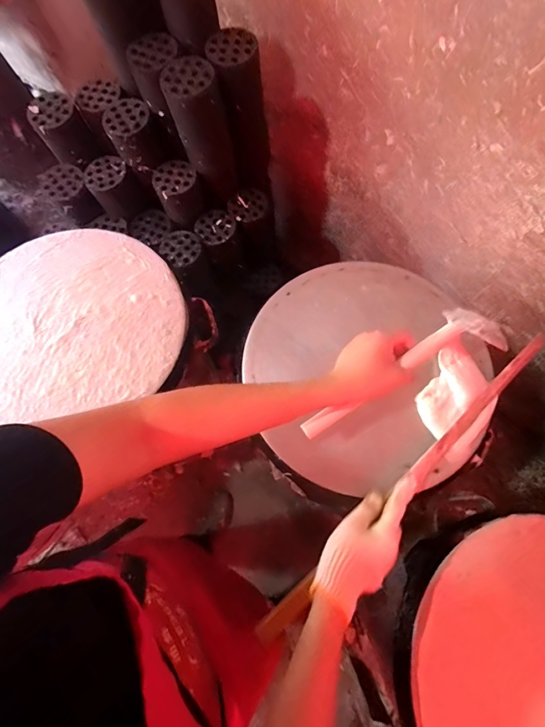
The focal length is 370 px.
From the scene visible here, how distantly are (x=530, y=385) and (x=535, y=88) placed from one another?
3.174ft

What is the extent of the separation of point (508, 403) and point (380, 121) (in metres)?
1.054

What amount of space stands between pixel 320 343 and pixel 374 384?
6.38 inches

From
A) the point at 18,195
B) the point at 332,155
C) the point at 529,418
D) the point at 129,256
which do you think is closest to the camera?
the point at 129,256

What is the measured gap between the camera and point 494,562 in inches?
18.26

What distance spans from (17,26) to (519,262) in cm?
192.5

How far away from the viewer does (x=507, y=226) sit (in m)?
0.828

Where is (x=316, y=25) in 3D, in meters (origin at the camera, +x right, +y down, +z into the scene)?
(0.091, -0.697, 0.755)

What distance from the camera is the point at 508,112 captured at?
66.5cm

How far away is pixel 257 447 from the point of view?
4.155 feet

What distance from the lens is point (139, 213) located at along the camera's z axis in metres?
0.873

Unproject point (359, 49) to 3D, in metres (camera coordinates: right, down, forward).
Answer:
(0.177, -0.637, 0.740)

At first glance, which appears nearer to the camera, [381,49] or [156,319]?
[156,319]

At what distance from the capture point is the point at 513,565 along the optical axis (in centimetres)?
46.2

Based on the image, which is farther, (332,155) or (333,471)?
(332,155)

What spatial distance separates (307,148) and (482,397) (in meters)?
0.837

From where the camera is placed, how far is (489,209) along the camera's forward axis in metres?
0.828

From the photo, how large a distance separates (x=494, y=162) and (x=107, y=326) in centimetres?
81.3

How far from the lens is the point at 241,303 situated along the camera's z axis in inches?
39.90

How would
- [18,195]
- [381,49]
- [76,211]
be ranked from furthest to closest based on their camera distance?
[18,195]
[76,211]
[381,49]

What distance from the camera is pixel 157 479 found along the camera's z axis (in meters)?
1.247

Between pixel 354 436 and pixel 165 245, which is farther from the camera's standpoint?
pixel 165 245

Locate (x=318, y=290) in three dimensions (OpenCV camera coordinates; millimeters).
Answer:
(77, -122, 610)
